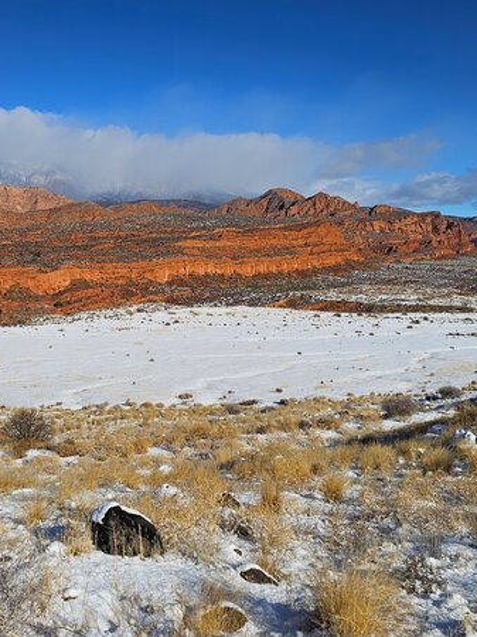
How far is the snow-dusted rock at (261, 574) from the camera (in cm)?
443.0
